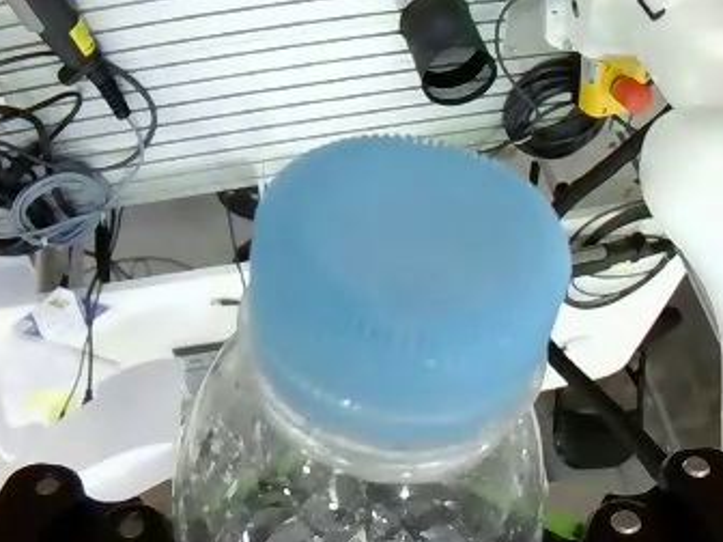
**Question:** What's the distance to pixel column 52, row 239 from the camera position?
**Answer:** 37 in

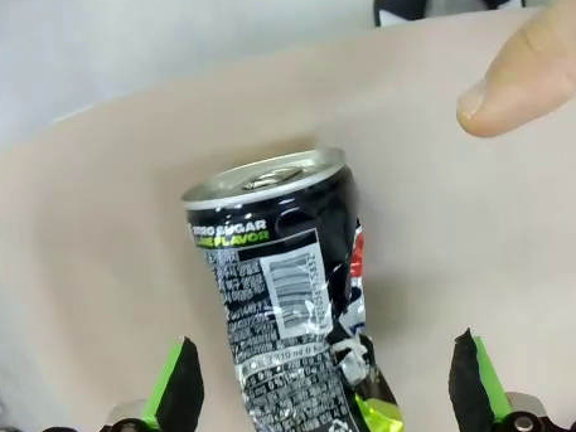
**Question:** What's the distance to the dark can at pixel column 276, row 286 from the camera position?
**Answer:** 5 in

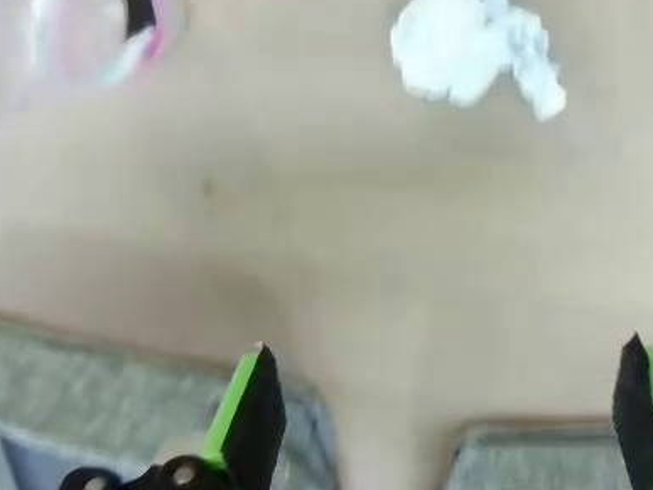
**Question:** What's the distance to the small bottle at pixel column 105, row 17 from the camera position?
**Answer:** 9 in

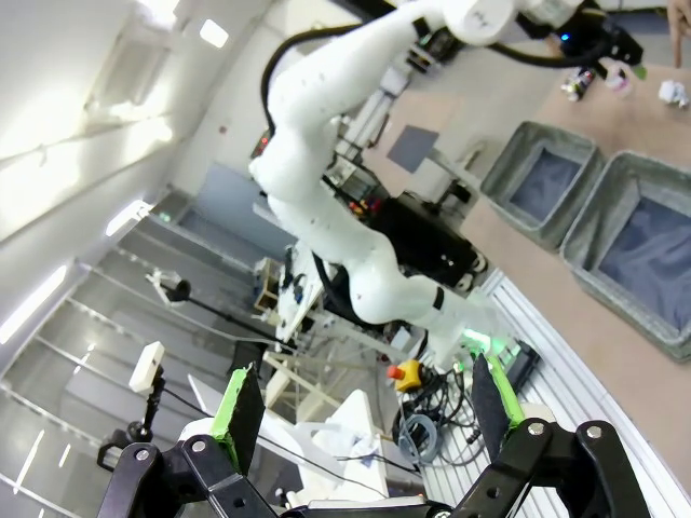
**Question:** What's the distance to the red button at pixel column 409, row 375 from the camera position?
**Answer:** 43 in

